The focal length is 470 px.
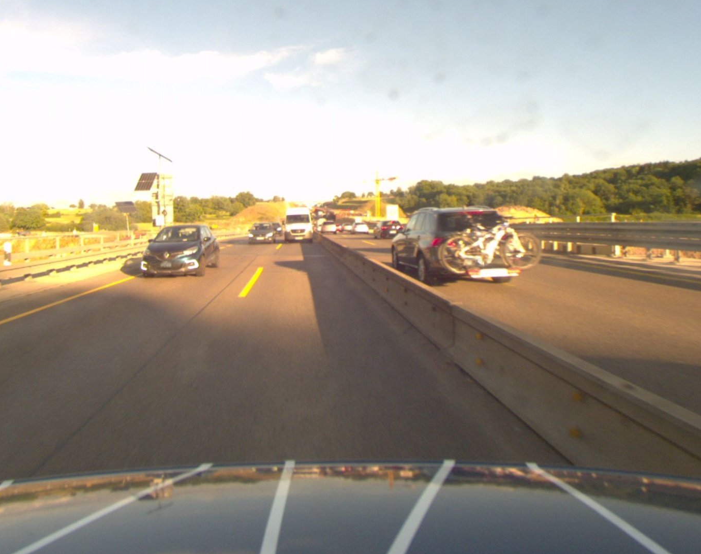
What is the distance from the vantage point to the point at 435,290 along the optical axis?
10918mm

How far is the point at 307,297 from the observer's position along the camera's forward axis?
10.2 meters

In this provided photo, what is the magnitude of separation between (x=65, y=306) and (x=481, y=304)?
839cm

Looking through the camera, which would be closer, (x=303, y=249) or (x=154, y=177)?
(x=303, y=249)

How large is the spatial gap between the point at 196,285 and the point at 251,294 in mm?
2643

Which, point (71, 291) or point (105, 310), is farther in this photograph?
point (71, 291)

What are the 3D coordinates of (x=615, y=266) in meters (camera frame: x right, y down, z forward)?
(7.56, -0.39, 14.93)

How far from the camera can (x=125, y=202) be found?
29523mm

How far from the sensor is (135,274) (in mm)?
15233

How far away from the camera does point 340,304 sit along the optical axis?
9320 mm

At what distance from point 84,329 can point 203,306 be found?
7.70 ft

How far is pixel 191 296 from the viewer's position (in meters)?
10.6

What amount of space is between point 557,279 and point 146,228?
2613 cm

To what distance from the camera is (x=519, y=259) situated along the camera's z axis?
8393mm

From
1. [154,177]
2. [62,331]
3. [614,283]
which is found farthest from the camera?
[154,177]

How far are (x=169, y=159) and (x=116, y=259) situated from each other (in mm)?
10157

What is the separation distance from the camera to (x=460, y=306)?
9126 millimetres

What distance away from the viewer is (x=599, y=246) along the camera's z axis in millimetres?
16539

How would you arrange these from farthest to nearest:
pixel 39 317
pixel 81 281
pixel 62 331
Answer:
pixel 81 281 > pixel 39 317 > pixel 62 331

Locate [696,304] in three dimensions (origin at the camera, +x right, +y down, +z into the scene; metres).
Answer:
(5.80, 0.40, 9.03)

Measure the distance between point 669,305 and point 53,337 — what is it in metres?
10.3

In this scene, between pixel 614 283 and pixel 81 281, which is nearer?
pixel 614 283

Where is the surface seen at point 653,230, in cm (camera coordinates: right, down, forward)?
(823, -139, 1424)
